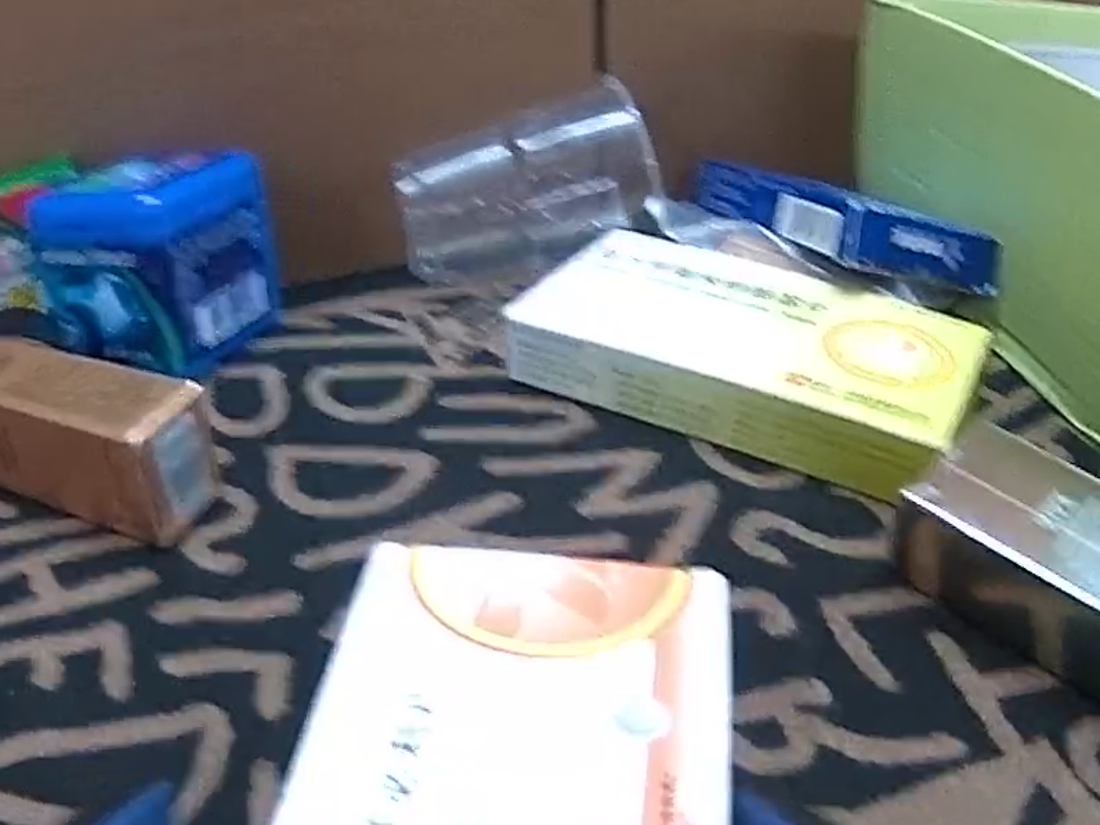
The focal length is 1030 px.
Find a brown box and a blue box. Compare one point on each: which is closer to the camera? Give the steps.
Brown box: at (108, 444), depth ~ 22.1 cm
Blue box: at (838, 225), depth ~ 27.0 cm
Depths: 22.1 < 27.0
Closer: brown box
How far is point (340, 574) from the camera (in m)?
0.23
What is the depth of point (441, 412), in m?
0.27
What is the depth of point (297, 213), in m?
0.34
